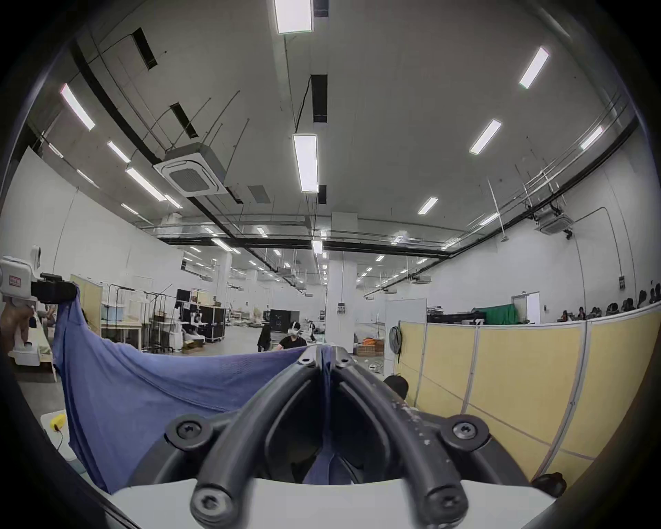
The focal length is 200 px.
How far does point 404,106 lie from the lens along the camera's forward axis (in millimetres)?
2879

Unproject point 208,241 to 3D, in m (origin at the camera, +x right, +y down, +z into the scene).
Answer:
(-4.468, -0.859, 6.200)

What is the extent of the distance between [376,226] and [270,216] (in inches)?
164.20

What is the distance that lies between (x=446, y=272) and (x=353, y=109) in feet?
23.406

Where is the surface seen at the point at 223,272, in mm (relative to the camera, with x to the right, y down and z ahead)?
(-4288, 310, 7025)

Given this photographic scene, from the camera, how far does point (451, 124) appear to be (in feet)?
9.834

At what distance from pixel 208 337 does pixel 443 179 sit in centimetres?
884.7

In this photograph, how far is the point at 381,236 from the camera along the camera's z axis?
6.576m

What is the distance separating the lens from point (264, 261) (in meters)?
7.609

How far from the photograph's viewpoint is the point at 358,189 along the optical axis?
5.834 m

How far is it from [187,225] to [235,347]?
486.3cm

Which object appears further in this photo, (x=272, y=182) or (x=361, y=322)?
(x=361, y=322)

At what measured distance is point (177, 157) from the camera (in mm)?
1893

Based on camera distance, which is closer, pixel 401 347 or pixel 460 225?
pixel 401 347

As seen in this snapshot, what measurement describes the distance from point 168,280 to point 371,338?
7.141 metres

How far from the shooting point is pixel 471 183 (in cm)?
460.2

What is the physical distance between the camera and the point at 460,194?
5.203m

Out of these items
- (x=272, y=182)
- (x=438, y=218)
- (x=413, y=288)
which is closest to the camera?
(x=272, y=182)

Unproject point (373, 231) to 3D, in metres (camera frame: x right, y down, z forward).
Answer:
(1.630, -1.304, 7.328)

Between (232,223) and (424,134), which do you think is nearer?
(424,134)

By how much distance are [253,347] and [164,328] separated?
2.821m

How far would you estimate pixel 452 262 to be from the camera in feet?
23.494

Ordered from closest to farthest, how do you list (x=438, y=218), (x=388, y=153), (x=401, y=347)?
(x=401, y=347) < (x=388, y=153) < (x=438, y=218)
